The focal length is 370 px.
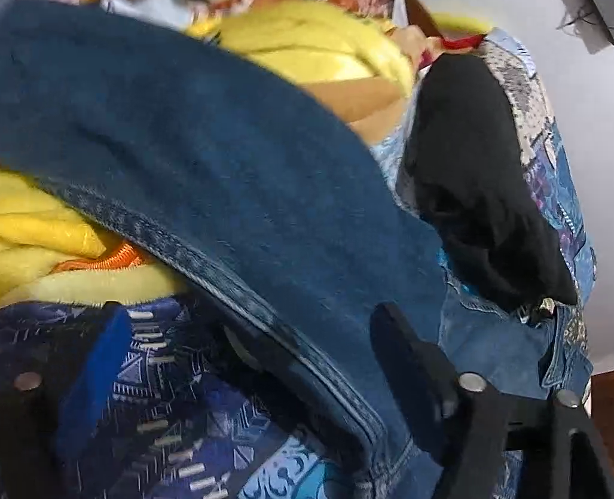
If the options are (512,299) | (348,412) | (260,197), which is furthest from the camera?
(512,299)

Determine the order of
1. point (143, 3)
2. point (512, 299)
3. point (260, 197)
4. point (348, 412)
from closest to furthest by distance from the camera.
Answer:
point (348, 412) < point (260, 197) < point (143, 3) < point (512, 299)

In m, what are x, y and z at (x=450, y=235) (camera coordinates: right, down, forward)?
(0.135, -0.010, 0.325)

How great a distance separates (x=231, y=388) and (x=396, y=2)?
0.866m

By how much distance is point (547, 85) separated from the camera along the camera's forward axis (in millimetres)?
1136

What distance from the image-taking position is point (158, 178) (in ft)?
0.509

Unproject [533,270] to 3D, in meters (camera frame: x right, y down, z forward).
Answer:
(0.234, 0.027, 0.324)

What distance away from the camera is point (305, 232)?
0.192m

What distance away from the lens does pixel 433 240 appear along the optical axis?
0.288 m

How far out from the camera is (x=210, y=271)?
0.482 ft

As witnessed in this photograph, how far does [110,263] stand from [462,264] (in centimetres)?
31.5

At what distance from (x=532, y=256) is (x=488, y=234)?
0.204 feet

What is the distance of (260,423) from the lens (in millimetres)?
181

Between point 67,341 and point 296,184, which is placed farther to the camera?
point 296,184

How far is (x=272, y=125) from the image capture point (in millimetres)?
187

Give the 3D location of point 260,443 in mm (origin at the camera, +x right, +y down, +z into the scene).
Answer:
(-21, 103, 174)

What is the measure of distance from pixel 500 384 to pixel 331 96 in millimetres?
299

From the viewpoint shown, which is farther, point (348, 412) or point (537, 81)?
point (537, 81)

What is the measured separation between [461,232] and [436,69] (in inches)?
7.67

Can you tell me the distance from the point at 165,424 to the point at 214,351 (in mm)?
50

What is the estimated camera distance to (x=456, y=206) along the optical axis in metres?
0.299

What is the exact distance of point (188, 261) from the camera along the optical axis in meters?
0.144

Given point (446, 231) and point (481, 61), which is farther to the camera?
point (481, 61)
